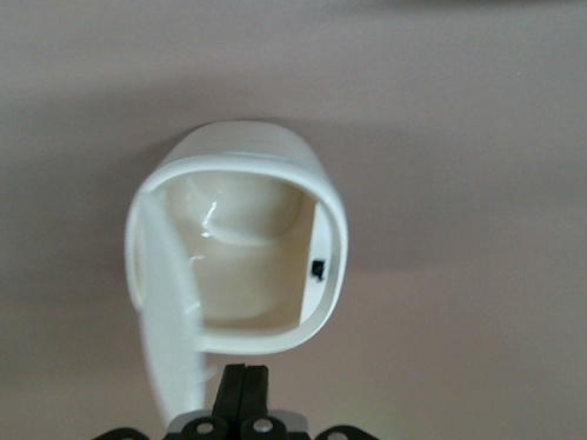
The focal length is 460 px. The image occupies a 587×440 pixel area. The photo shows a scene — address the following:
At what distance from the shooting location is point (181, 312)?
0.852 feet

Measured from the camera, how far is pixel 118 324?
17.61 inches

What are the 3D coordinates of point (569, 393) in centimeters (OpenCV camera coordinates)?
(31.0, 19.5, 51.4)

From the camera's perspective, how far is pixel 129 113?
36.4 centimetres

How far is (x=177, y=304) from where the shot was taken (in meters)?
0.265

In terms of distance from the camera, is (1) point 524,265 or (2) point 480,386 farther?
(2) point 480,386

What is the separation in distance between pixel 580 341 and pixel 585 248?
11.4 centimetres

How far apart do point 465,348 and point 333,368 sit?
14.0cm

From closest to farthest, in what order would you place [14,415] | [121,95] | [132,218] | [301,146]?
[132,218] → [301,146] → [121,95] → [14,415]

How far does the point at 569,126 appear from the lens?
0.387 meters

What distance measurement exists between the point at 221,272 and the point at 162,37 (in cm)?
19.4

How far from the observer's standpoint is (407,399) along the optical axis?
50.6 centimetres

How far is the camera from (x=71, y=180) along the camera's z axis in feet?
1.262

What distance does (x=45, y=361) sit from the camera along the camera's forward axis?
1.517 feet

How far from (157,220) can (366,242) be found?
222 mm

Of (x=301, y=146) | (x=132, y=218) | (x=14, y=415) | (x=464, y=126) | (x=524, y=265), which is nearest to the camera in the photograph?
(x=132, y=218)

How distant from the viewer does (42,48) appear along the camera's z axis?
1.118 ft

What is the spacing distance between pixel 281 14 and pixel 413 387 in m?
0.400

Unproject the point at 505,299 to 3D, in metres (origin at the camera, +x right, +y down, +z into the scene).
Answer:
(0.211, 0.079, 0.456)

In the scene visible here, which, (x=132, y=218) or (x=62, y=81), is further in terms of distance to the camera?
(x=62, y=81)

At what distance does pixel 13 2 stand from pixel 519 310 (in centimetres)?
52.1

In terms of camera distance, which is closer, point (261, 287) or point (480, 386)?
point (261, 287)

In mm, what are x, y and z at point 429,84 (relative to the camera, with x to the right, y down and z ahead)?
(109, -109, 367)
